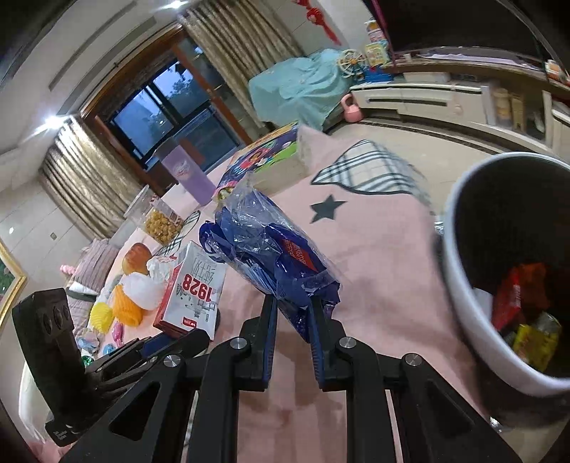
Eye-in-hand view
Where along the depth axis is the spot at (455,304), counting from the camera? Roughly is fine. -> 10 centimetres
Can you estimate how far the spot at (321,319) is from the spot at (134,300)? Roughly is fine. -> 36 centimetres
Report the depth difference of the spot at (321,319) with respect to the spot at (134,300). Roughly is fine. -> -21 centimetres
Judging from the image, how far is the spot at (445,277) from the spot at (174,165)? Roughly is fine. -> 54 centimetres
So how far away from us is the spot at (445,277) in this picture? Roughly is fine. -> 12 centimetres
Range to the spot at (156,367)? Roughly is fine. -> 6 centimetres
